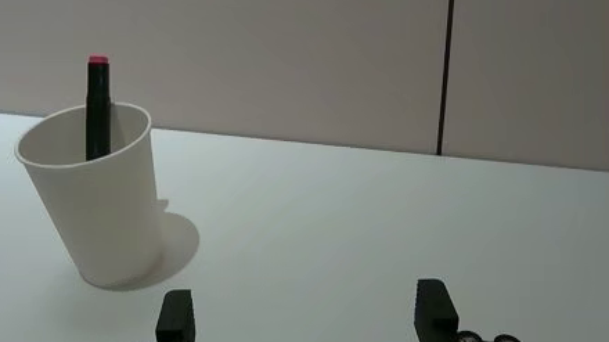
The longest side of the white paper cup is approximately 13.0 centimeters.
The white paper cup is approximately 7.2 centimeters in width.
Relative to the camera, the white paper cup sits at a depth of 35.0 centimeters.
